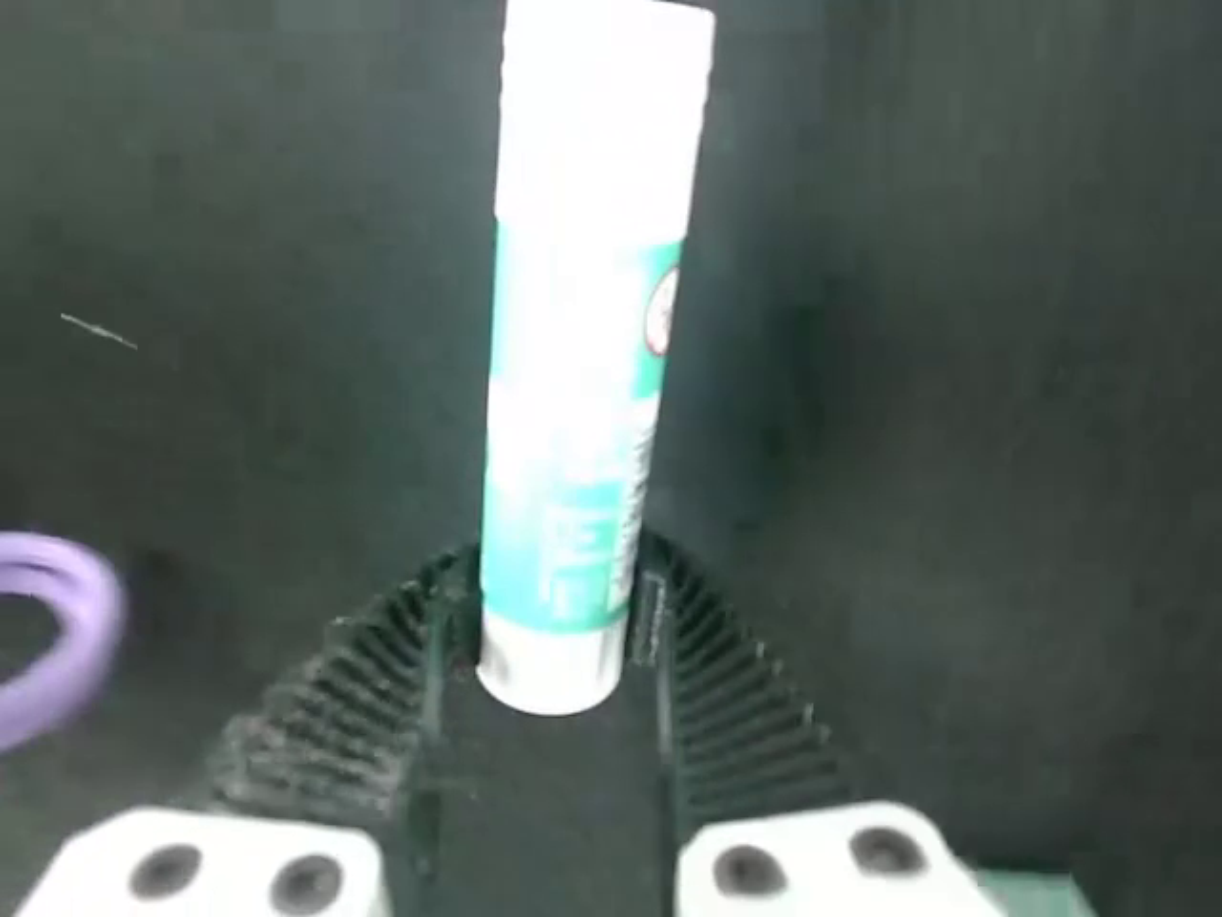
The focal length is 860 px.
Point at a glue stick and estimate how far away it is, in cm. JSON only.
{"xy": [604, 77], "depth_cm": 9.4}
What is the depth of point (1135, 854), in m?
0.187
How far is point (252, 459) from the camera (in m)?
0.180
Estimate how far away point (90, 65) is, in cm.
16.3
